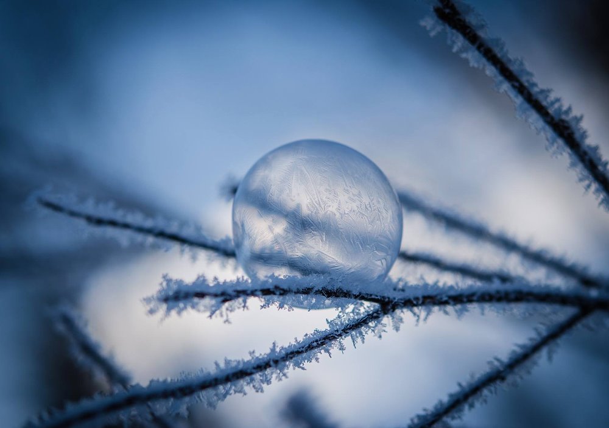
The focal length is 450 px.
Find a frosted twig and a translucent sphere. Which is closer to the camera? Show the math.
Frosted twig: pixel (226, 246), depth: about 10.8 cm
Translucent sphere: pixel (316, 215), depth: about 8.5 cm
Comparison: 8.5 < 10.8
Closer to the camera: translucent sphere
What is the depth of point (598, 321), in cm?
8.9
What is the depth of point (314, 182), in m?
0.087
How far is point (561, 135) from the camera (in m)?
0.087
